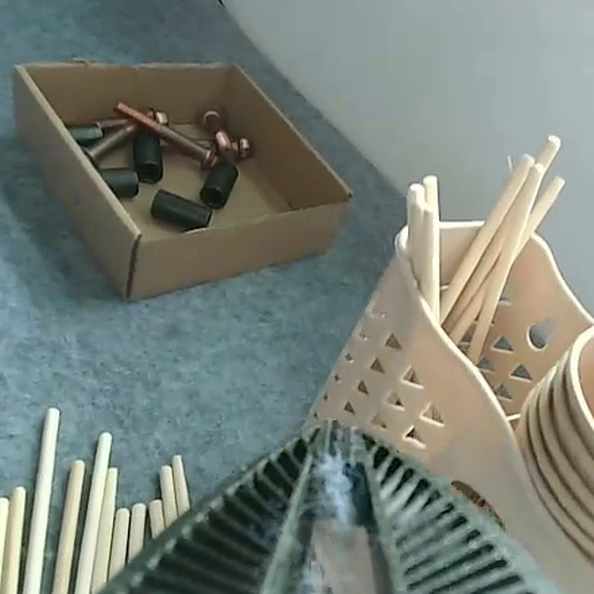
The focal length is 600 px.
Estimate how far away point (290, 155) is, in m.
0.43
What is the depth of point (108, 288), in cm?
34.1
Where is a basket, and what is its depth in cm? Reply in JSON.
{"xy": [406, 365], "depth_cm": 21.3}
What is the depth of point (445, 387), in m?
0.20
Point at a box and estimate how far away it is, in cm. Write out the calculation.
Pixel: (245, 236)
Opposite edges: (49, 190), (294, 127)
Apparent span = √((294 − 49)² + (190 − 127)²) = 253 px
Actual span ≈ 16.1 cm
Depth = focal length × actual span / apparent span = 600 × 16.1 / 253 = 38.2 cm
